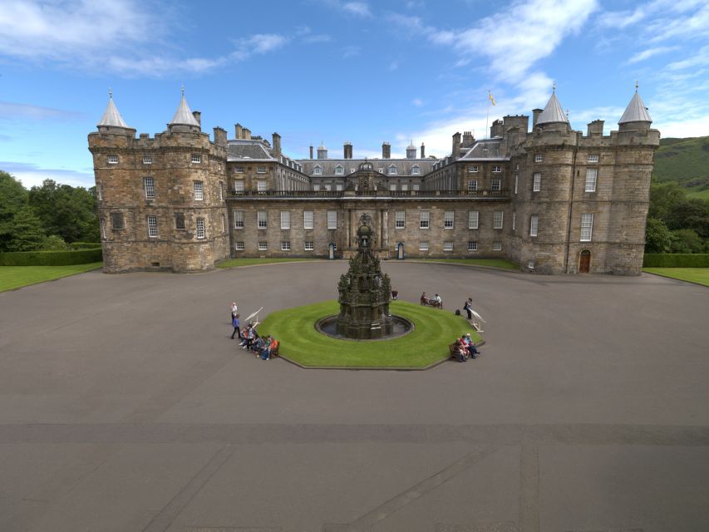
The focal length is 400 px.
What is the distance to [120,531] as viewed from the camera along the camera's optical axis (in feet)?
25.6

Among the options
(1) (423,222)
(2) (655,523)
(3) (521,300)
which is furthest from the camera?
(1) (423,222)

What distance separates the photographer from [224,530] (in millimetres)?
7859

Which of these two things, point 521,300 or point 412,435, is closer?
point 412,435

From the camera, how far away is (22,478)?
9.32 m

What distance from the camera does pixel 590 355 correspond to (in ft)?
55.5

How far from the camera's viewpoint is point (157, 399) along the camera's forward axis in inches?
521

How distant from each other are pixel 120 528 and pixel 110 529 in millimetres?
183

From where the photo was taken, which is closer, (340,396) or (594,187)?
(340,396)

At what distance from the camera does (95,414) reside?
483 inches

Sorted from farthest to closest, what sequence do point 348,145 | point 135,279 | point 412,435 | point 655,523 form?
point 348,145 > point 135,279 > point 412,435 > point 655,523

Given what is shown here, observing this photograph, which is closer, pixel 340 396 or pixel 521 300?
pixel 340 396

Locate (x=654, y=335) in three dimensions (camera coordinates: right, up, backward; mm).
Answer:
(14624, -3383, -19328)

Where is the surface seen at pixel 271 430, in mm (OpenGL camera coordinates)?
(-2382, -4705, -11367)

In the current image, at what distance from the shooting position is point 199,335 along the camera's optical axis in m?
19.7

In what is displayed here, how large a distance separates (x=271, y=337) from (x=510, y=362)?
33.3 ft

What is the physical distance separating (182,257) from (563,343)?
110 ft

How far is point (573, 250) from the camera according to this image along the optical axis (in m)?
37.8

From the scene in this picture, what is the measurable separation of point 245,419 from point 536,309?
19.1m

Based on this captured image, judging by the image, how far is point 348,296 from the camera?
789 inches

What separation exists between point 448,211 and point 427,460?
40.5 meters

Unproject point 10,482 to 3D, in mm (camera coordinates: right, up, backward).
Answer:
(-7952, -5003, -9164)

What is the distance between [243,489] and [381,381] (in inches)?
262
